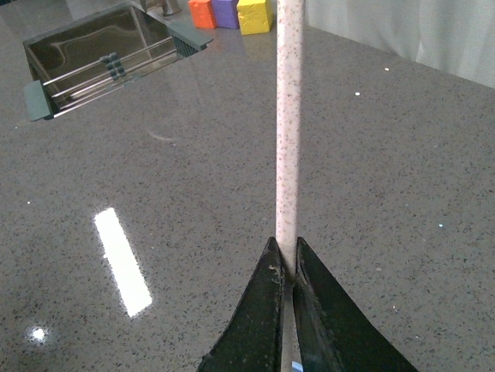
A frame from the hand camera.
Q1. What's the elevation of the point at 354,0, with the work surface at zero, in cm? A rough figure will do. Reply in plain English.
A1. It's 7 centimeters up.

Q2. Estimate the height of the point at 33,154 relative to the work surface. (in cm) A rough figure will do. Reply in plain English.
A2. It's 0 centimeters up.

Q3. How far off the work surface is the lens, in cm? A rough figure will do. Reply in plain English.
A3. It's 28 centimeters up.

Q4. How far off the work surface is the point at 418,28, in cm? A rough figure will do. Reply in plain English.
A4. It's 4 centimeters up.

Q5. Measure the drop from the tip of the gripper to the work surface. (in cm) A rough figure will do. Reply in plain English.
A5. The tips are 19 centimeters up.

